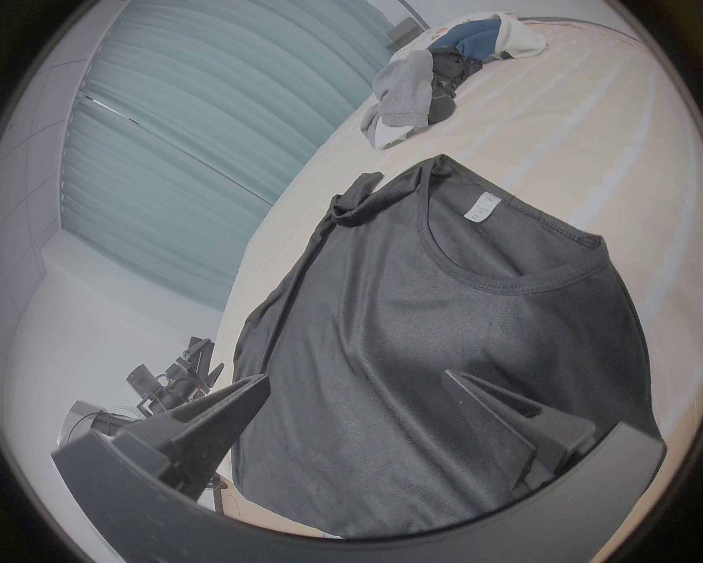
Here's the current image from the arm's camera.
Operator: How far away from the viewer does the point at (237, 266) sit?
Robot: Around 1828 mm
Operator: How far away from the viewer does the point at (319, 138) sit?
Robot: Around 1186 mm
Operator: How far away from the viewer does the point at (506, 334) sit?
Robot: Around 95 mm
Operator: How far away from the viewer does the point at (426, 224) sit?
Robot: Around 181 mm
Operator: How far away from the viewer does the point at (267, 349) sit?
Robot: Around 309 mm
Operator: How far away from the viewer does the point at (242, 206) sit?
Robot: Around 1413 mm
